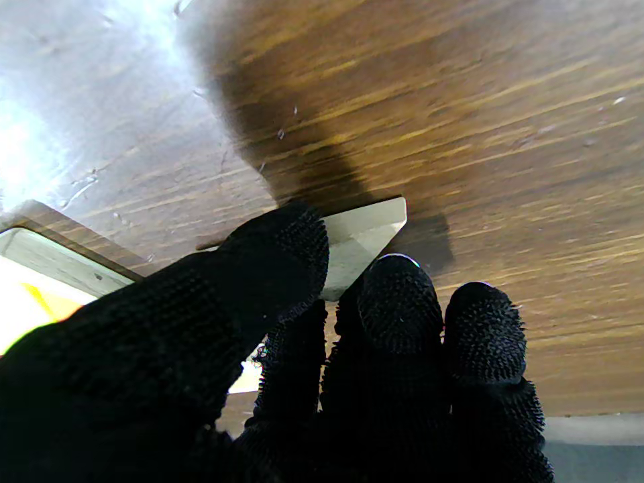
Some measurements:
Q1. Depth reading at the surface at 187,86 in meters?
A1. 0.072

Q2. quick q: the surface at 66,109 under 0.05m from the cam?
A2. No.

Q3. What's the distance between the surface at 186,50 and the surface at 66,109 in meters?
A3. 0.031

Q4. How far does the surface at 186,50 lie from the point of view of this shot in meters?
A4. 0.066

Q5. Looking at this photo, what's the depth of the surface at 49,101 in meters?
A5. 0.077

